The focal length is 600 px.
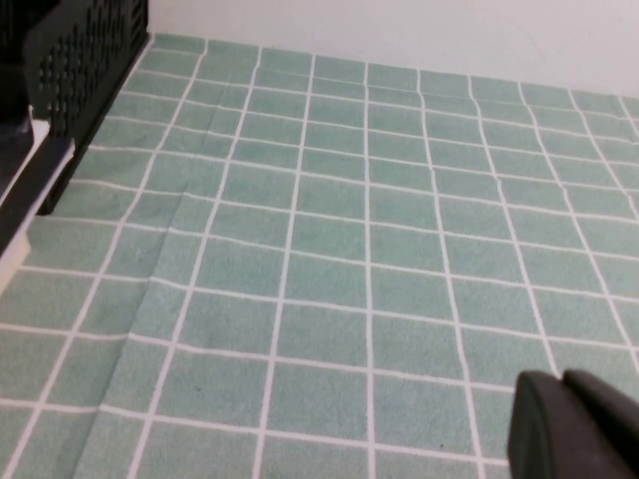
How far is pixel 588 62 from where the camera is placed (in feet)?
1.72

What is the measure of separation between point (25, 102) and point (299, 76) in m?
0.25

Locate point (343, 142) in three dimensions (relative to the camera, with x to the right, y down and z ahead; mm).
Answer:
(23, -74, 427)

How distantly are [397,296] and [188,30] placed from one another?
31.6cm

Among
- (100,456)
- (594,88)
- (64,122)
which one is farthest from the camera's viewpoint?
(594,88)

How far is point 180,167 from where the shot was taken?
1.247ft

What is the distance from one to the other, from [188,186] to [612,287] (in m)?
0.26

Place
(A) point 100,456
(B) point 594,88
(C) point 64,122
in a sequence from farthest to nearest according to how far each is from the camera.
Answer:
(B) point 594,88
(C) point 64,122
(A) point 100,456

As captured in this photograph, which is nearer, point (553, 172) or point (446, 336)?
point (446, 336)

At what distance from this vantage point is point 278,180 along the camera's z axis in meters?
0.39

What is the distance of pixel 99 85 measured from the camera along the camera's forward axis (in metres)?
0.39

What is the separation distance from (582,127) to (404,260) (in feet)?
0.79

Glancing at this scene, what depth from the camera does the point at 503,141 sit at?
0.46m

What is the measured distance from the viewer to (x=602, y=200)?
417 mm

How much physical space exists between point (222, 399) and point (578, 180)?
30.5 cm

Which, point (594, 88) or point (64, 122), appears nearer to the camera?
point (64, 122)

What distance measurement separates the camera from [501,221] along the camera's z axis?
38.6 centimetres

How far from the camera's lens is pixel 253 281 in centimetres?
31.8

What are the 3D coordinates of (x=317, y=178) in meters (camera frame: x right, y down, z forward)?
(0.003, -0.045, 0.392)

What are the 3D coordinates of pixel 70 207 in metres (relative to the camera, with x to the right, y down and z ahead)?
(-0.135, -0.022, 0.340)

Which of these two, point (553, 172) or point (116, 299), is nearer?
point (116, 299)

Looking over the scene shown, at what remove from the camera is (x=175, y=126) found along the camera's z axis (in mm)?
412

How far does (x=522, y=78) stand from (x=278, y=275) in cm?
33.6
